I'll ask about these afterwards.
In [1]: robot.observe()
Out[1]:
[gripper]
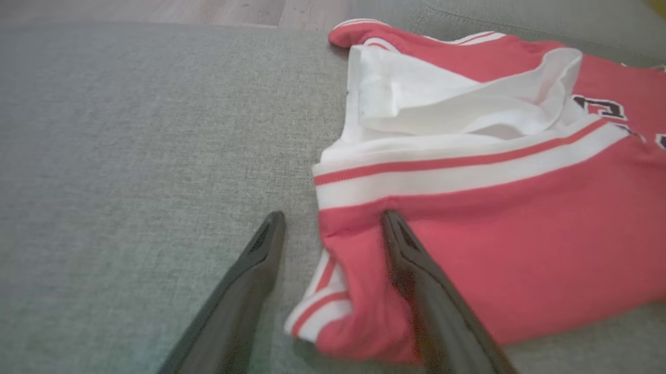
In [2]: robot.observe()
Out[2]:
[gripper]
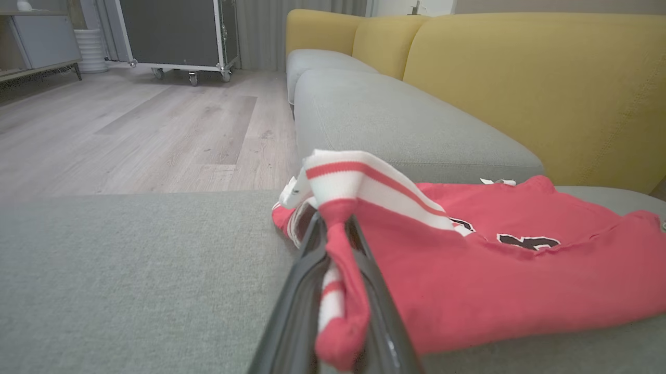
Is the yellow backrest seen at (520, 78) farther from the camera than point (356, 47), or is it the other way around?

point (356, 47)

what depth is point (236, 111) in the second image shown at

roughly 168.1 centimeters

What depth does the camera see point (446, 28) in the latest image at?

roughly 109.0 centimeters

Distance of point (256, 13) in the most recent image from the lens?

roughly 280.3 centimeters

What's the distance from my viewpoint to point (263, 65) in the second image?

roughly 308.8 centimeters

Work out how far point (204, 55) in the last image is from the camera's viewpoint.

roughly 201.7 centimeters

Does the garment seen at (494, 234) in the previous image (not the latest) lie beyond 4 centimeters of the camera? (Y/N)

Y

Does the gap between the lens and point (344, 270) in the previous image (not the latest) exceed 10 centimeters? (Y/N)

N

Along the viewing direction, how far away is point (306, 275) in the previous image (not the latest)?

roughly 8.6 centimeters

